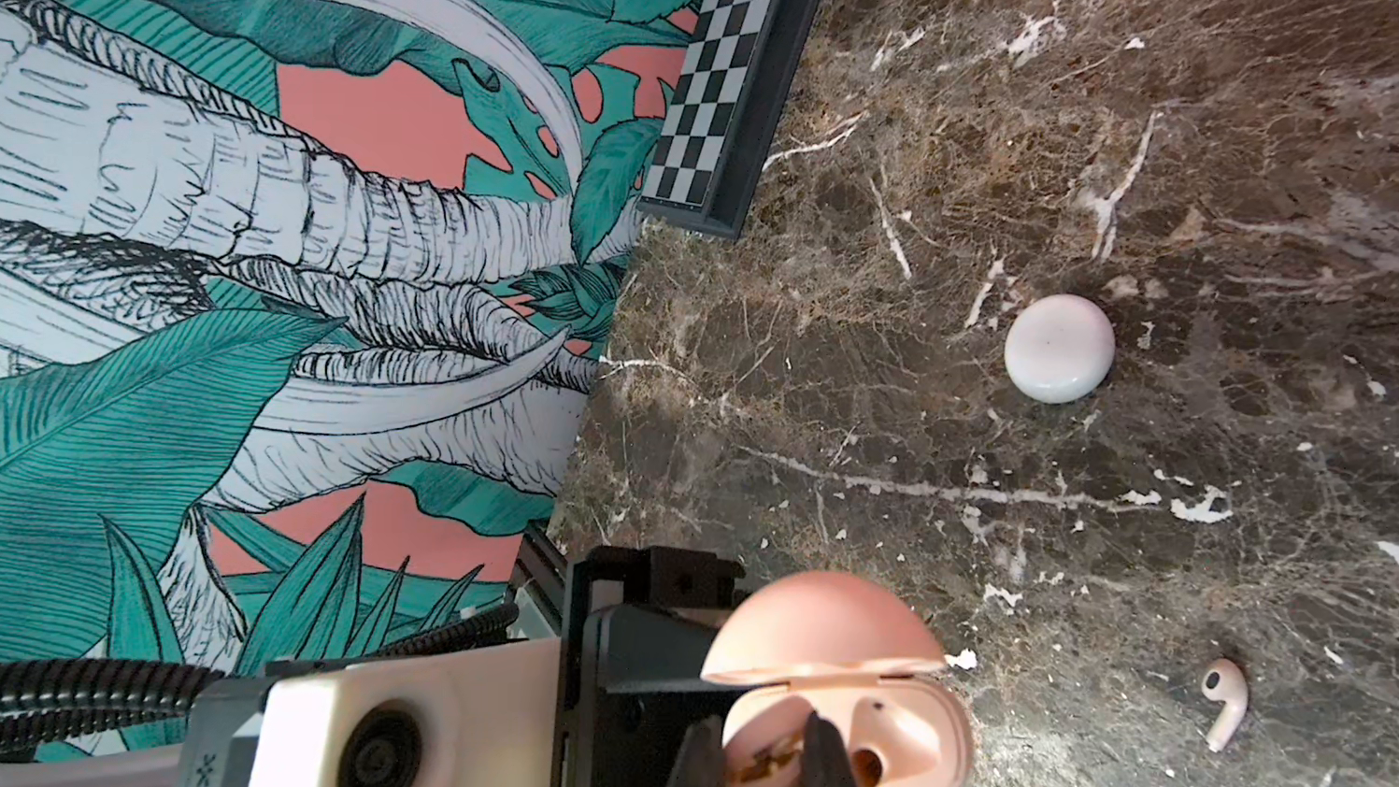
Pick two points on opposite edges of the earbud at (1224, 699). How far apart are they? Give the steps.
Real span ≈ 2.9 cm
Endpoints: (1222, 659), (1228, 740)
Apparent span = √((1228 − 1222)² + (740 − 659)²) = 81 px
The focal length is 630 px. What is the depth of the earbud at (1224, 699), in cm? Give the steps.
Depth = focal length × real span / apparent span = 630 × 2.9 / 81 = 22.6 cm
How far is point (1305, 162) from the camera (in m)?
0.260
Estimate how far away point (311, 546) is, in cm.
59.8
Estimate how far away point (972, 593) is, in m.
0.328
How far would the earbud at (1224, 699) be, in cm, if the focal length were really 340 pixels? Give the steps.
Depth = focal length × real span / apparent span = 340 × 2.9 / 81 = 12.2 cm
